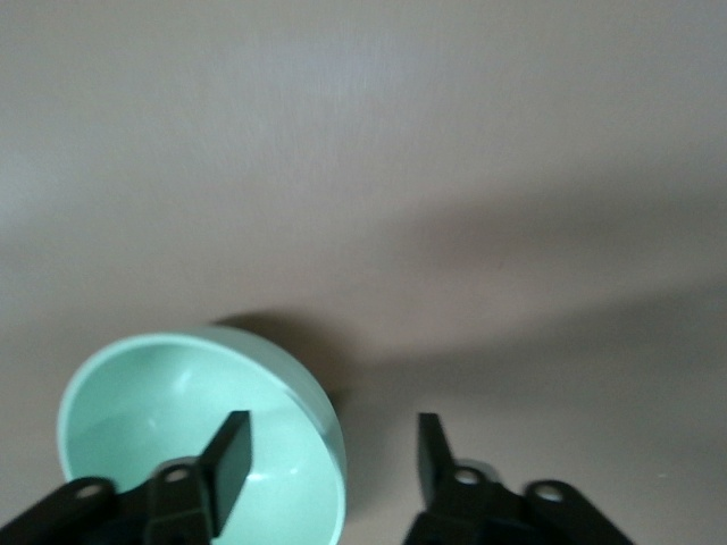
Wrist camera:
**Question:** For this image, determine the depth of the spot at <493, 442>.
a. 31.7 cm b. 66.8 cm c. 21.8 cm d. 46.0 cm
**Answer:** c

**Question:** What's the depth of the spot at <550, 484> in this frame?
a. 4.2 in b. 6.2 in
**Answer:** a

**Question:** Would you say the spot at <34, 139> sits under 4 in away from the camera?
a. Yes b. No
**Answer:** b

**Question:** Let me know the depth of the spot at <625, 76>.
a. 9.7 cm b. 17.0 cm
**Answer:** b

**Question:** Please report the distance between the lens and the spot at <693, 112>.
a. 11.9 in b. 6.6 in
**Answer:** b

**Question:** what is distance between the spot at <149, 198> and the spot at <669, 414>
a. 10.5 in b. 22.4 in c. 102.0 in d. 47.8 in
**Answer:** a

